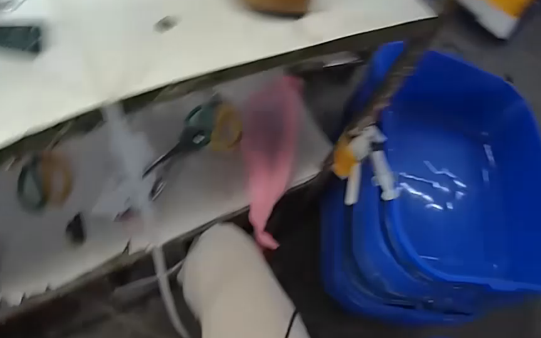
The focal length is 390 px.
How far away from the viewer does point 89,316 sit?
0.859m

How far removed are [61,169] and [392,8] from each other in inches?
22.74

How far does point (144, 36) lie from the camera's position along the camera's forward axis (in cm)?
26.6

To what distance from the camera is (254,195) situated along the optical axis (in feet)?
2.061

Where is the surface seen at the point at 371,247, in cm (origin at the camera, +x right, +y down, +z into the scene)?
(19.8, 14.9, 72.7)

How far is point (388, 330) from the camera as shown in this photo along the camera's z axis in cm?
106.4

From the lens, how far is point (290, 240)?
962mm

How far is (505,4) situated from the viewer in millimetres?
285

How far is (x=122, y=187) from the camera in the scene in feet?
2.011

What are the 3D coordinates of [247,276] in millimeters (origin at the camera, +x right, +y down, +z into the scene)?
(-31, 150, 528)

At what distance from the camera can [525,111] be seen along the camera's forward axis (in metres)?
0.889

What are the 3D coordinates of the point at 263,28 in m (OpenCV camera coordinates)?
(-0.004, -0.112, 0.294)

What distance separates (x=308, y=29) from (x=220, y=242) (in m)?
0.375

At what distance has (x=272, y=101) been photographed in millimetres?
728
